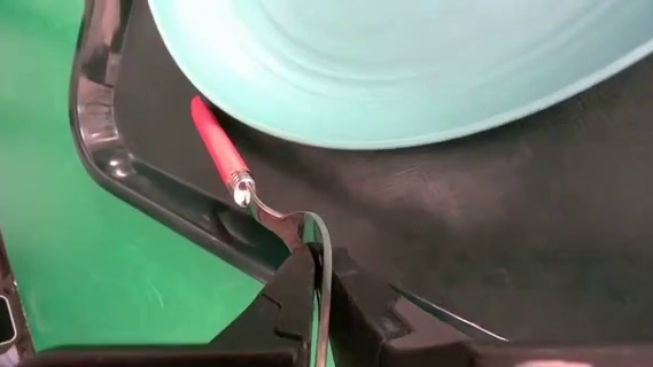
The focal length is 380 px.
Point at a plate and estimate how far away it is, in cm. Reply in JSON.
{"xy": [342, 73], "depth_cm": 17.2}
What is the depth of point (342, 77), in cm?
17.1
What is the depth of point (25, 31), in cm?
34.0
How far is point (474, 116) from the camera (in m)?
0.124
